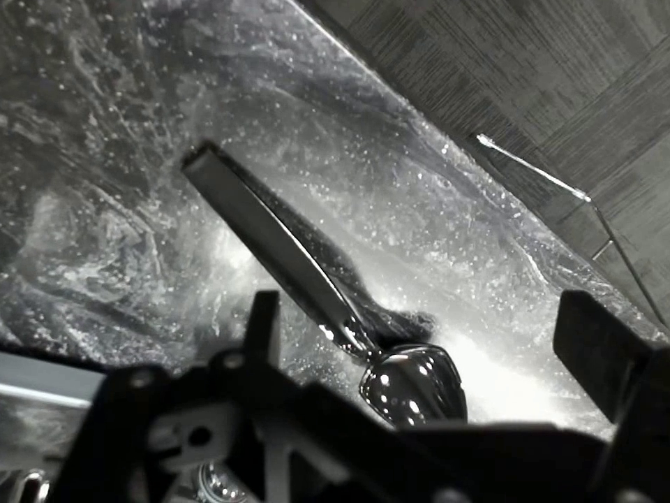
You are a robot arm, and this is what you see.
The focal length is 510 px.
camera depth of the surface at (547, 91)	129.1 cm
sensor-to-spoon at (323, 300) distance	25.3 cm
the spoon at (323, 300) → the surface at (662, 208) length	164.0 cm
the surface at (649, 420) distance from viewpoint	9.0 cm
